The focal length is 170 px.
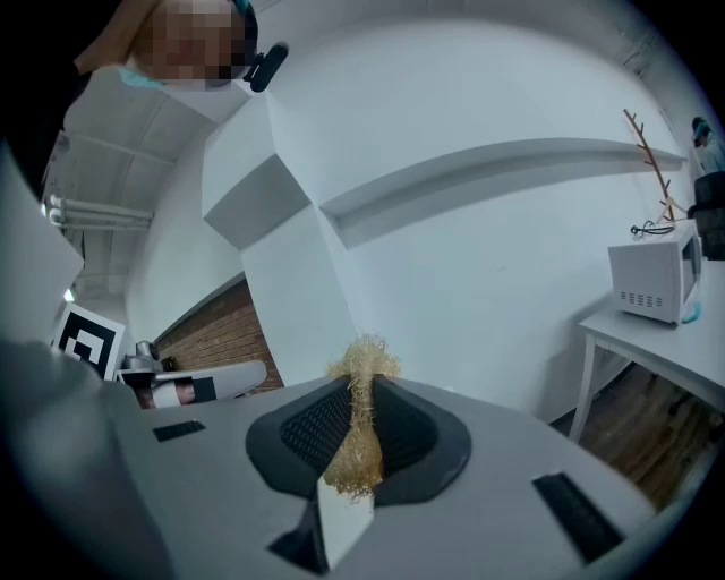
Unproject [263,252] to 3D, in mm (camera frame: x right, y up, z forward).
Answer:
(-380, 149, 596)

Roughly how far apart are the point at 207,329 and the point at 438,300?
1.551 metres

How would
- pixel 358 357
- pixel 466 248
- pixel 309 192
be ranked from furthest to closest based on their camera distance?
pixel 466 248 > pixel 309 192 > pixel 358 357

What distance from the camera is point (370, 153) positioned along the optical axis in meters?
0.491

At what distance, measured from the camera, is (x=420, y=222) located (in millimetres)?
612

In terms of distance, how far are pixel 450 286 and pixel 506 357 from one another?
15.83 inches

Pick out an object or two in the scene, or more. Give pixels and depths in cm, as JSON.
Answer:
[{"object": "scrubber", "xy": [358, 421], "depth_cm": 9.6}, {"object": "brick wall", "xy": [209, 334], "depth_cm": 103.5}]

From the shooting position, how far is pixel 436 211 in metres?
0.593

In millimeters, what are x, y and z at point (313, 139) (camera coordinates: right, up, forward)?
(-196, 603, 539)

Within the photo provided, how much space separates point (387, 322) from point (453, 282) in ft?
0.976

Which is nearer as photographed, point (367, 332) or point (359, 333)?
point (359, 333)

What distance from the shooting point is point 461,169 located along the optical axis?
21.29 inches

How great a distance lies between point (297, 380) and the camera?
0.611 meters

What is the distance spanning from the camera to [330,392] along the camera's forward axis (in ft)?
0.265

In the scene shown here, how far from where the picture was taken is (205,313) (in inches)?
40.08

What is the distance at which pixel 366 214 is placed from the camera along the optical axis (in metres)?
0.661

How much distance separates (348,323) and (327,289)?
126mm

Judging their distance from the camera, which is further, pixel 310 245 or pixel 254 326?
pixel 254 326
